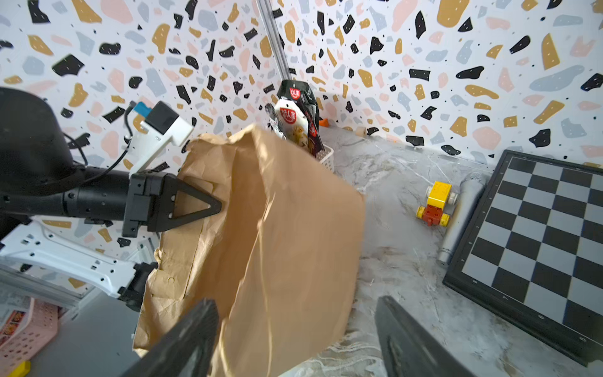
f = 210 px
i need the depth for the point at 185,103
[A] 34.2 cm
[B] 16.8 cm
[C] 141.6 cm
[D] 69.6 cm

D

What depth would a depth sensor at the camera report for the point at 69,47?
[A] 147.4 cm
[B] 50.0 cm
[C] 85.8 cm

B

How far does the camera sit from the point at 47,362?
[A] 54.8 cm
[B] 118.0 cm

A

